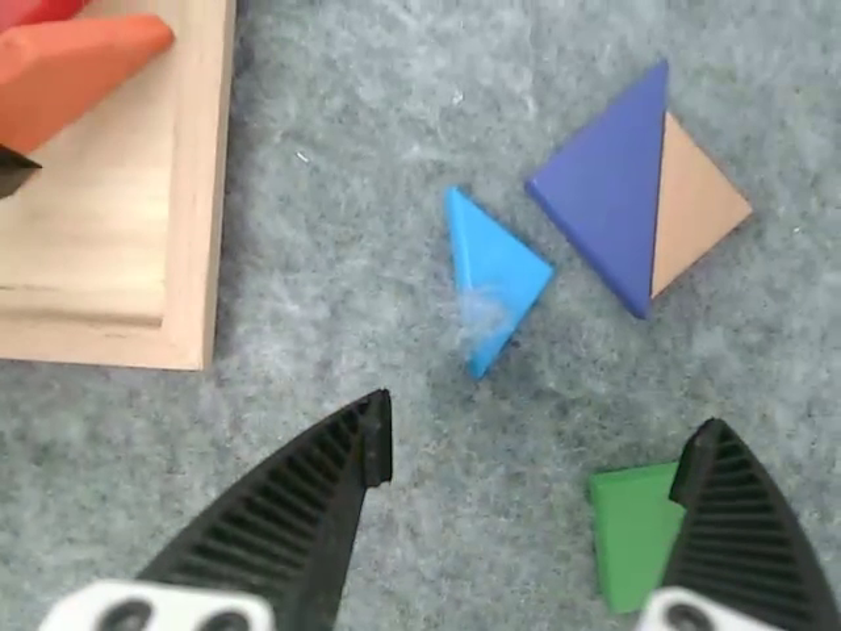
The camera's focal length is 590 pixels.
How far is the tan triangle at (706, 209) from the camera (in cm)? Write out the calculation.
True size: about 2.4 cm
Edge pixels: (659, 205), (750, 213)
Apparent size = sqrt((750 - 659)^2 + (213 - 205)^2) = 91 px
Distance = focal length * true size / apparent size = 590 * 2.4 / 91 = 15.6 cm
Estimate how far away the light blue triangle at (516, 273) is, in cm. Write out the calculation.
True size: about 2.5 cm
Edge pixels: (456, 283), (553, 268)
Apparent size = sqrt((553 - 456)^2 + (283 - 268)^2) = 98 px
Distance = focal length * true size / apparent size = 590 * 2.5 / 98 = 15.1 cm
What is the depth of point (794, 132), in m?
0.161
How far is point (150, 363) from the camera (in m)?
0.140
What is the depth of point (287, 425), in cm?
15.3
